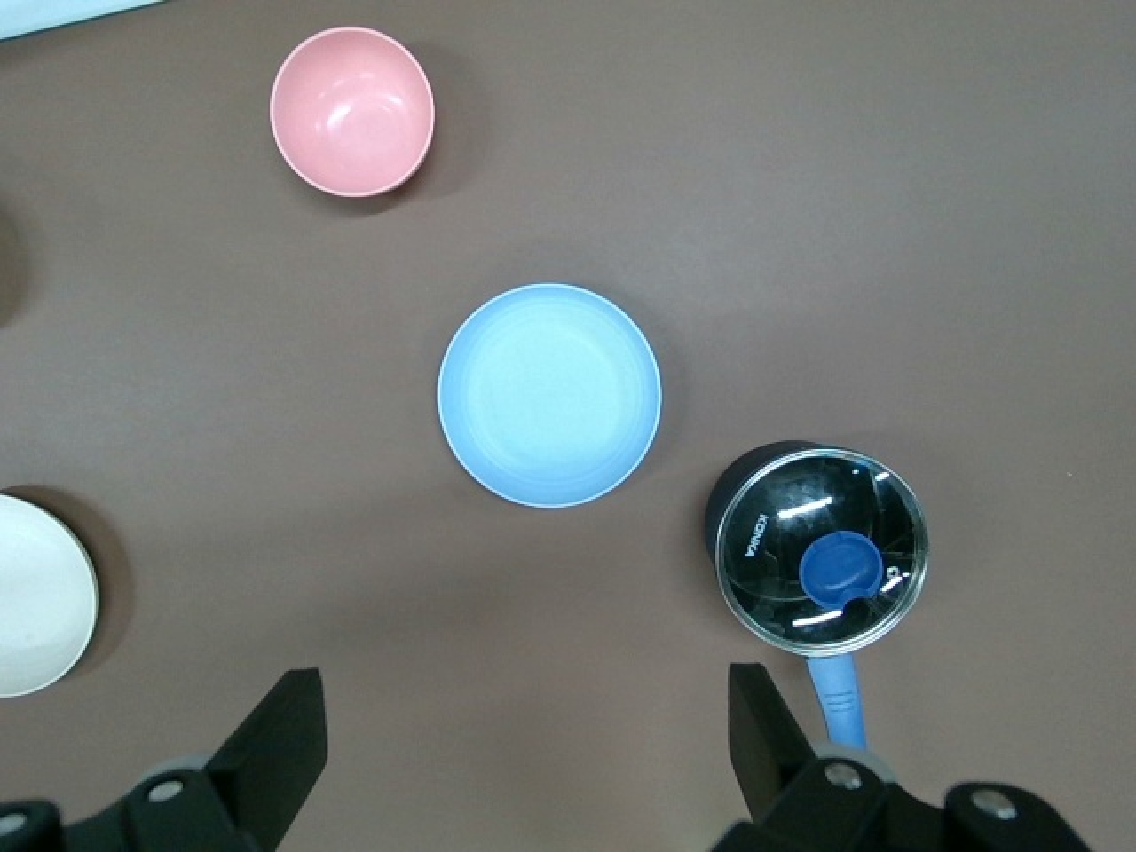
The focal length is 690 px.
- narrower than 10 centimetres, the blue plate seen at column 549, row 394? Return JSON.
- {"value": false}
